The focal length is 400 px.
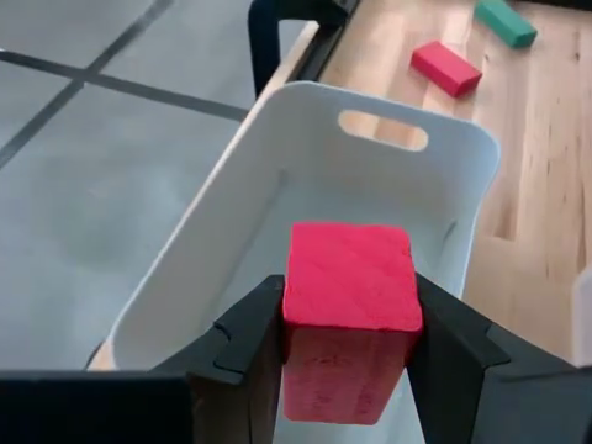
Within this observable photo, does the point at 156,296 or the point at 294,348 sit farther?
the point at 156,296

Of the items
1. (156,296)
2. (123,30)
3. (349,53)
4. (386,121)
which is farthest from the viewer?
(123,30)

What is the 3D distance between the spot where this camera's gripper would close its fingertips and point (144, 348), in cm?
12.4

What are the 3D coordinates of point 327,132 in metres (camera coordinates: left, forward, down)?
(-0.021, 0.265, -0.059)

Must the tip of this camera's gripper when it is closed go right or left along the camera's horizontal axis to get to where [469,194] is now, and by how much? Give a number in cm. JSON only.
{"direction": "right", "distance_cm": 9.2}

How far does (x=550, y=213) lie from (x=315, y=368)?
265 millimetres

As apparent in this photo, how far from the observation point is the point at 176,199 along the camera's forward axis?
1344 mm

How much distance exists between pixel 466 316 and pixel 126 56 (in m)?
2.069

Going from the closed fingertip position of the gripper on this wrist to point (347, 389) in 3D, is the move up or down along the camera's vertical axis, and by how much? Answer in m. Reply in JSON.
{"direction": "down", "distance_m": 0.022}

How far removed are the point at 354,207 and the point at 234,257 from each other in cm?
9.2

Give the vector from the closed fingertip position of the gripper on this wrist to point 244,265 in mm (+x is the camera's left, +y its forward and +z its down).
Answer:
(46, 154, 9)

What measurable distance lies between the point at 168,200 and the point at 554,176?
1214 mm

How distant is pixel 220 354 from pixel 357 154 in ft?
0.732

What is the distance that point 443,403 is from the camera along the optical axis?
2.88 inches

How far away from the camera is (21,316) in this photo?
1145mm

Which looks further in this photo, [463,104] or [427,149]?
[463,104]

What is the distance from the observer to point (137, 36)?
6.270 ft

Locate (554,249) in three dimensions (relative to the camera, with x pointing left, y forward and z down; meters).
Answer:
(-0.177, 0.267, 0.019)

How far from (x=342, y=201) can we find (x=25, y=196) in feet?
4.785

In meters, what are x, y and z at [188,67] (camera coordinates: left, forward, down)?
(0.470, 1.752, -0.674)

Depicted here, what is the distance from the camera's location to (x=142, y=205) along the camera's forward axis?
4.387 feet

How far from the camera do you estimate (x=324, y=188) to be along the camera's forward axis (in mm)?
294

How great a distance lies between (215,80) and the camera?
1687mm

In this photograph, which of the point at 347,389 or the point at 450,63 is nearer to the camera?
the point at 347,389

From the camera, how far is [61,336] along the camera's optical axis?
1.108 meters

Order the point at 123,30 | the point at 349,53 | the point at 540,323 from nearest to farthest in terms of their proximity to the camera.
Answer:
the point at 540,323
the point at 349,53
the point at 123,30

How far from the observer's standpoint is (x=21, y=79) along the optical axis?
5.759 feet
